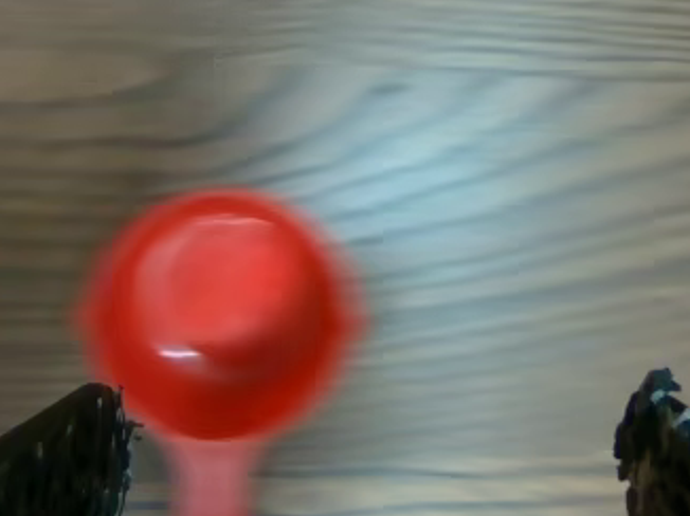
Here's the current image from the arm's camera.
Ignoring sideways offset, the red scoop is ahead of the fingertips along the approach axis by 83 mm.
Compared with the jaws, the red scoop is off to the left.
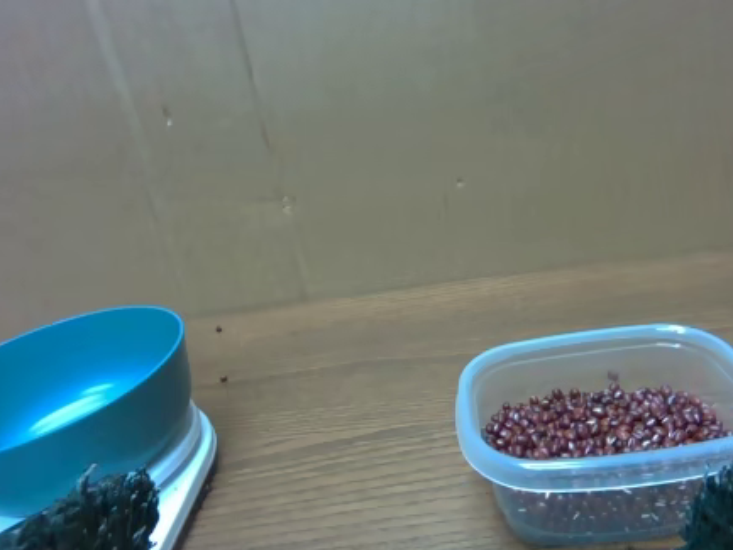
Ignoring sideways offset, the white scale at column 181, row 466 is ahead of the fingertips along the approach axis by 211 mm.
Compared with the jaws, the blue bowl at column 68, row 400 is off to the left.
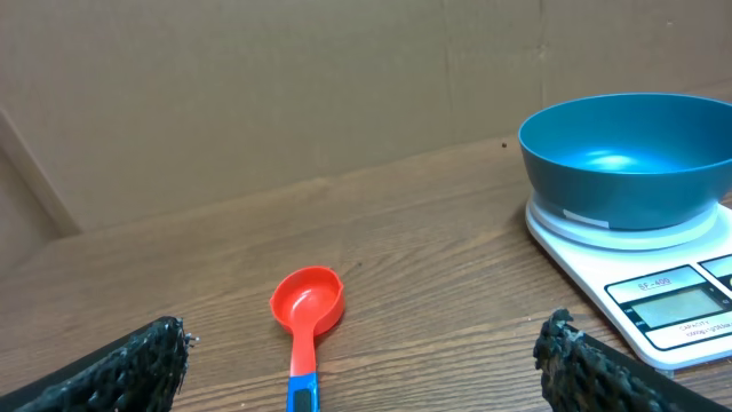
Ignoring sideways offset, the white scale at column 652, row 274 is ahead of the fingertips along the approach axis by 154 mm.
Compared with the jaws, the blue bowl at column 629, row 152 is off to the right.
